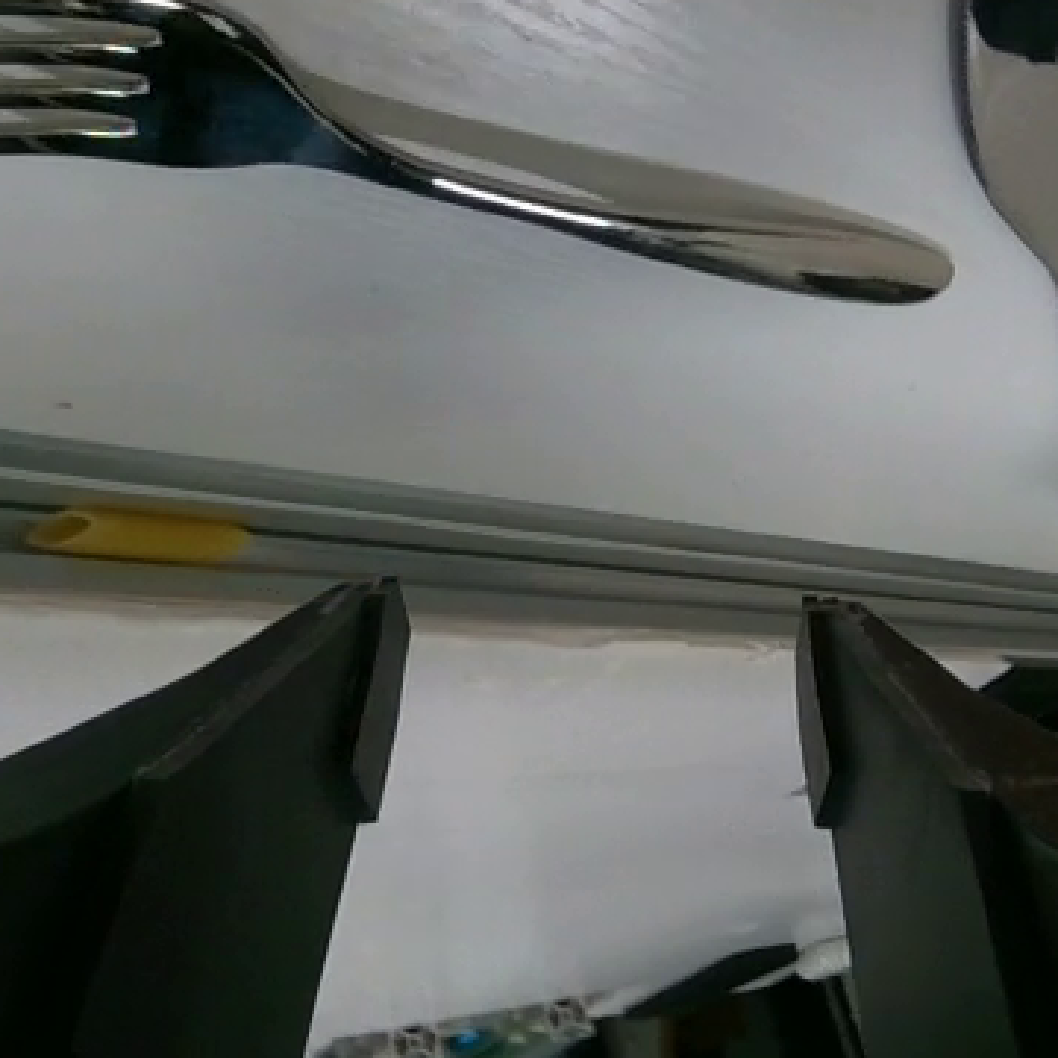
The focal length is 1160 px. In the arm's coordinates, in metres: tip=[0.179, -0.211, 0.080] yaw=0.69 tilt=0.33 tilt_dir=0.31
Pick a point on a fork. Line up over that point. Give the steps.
Fork: at (139, 74)
Where the gripper would land: (470, 233)
Error right in the image: about -0.039 m
Error up in the image: about 0.040 m
Image right, in the arm's axes = (cos(yaw), sin(yaw)) = (cos(0.69), sin(0.69)) = (0.771, 0.637)
Image up, in the arm's axes = (-sin(yaw), cos(yaw)) = (-0.637, 0.771)
Move = error right * image right + error up * image up = -0.039 * (0.771, 0.637) + 0.040 * (-0.637, 0.771) = (-0.056, 0.006) m
New position = tip + move = (0.179, -0.211) + (-0.056, 0.006) = (0.123, -0.205) m
Distance to move = sqrt((-0.056)^2 + 0.006^2) = 0.056 m
Already lined up (within 0.02 m)? 0.056 >= 0.02, so no
